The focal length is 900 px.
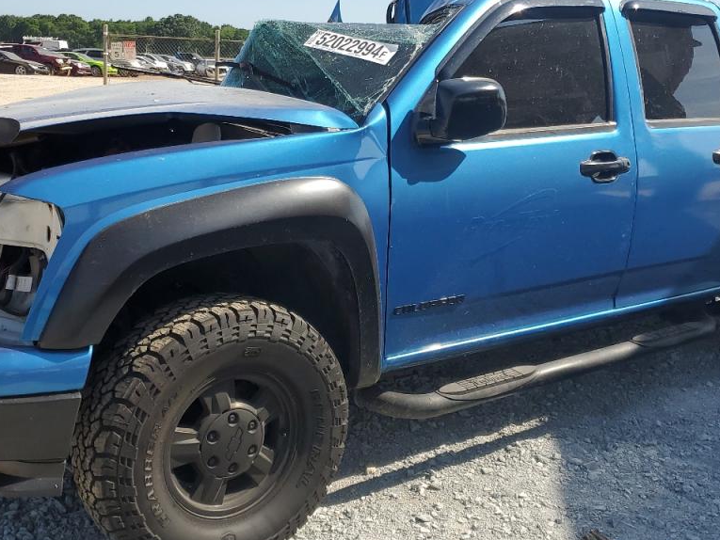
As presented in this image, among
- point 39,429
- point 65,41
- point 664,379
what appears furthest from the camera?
point 65,41

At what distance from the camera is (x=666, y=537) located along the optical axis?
10.8ft

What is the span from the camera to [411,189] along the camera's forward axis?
3160mm

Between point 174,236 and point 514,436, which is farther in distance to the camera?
point 514,436

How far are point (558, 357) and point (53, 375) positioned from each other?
278cm

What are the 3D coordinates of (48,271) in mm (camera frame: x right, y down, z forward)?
(-862, 4, 2505)

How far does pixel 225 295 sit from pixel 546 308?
58.6 inches

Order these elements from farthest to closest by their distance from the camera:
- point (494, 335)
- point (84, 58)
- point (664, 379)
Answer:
1. point (84, 58)
2. point (664, 379)
3. point (494, 335)

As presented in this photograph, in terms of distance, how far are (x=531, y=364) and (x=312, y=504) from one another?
1296 mm

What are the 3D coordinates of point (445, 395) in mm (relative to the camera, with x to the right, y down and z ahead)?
(323, 473, 3399)

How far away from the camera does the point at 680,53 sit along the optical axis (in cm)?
428

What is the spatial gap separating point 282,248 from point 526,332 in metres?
1.18

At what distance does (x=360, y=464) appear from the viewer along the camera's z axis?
147 inches

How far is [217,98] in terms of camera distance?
10.6 ft

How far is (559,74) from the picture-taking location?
12.1 feet

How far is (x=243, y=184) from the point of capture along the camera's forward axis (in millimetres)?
2764

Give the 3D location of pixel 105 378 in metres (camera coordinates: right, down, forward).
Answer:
(-0.74, 0.32, 2.64)

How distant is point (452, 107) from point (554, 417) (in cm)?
185

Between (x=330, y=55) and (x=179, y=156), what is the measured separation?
1.09m

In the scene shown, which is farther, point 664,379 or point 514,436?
point 664,379

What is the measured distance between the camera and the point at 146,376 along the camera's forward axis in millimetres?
2609

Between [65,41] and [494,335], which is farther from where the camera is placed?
[65,41]

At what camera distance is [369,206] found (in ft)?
10.0
